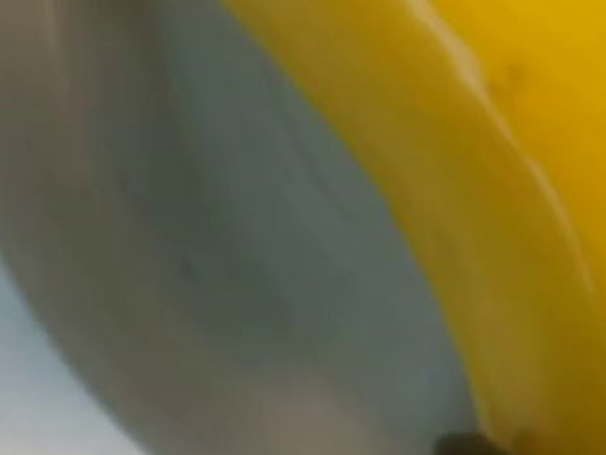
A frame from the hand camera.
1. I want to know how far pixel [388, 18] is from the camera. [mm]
92 mm.
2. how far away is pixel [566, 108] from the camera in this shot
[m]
0.090 m.
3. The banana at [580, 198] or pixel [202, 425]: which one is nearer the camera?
The banana at [580, 198].
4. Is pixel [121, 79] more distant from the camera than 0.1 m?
Yep.
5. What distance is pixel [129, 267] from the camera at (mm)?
173 mm.
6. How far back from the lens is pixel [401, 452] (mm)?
176 mm.
